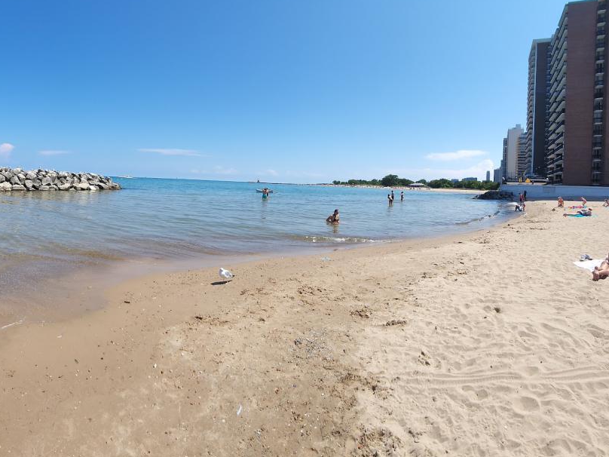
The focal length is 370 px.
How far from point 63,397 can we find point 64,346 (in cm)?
144

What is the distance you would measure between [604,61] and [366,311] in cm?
9358

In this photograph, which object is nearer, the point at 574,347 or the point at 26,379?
the point at 26,379

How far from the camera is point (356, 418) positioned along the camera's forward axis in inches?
161

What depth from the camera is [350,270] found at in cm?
1107

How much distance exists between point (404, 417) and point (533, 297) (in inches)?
196

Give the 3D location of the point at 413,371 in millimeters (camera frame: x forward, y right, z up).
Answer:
(4984, 1405, -1917)

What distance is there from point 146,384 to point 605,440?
4.94 metres

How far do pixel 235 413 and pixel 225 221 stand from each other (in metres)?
20.4

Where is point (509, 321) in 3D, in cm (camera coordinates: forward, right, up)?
(646, 336, -158)

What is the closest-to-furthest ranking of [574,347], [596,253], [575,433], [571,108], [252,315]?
[575,433] < [574,347] < [252,315] < [596,253] < [571,108]

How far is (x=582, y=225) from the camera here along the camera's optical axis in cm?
2200

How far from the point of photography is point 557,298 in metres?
7.66

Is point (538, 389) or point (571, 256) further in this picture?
point (571, 256)

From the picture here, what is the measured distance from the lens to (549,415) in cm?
409

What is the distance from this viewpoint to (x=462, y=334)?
603cm

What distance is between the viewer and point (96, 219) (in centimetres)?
2140

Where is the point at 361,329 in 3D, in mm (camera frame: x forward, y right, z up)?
(6407, 929, -1758)

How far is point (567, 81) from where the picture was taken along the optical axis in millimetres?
77563

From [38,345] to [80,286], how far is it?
333 centimetres

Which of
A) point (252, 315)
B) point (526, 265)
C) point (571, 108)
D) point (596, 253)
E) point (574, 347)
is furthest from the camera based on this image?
point (571, 108)

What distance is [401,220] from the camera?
30857 millimetres
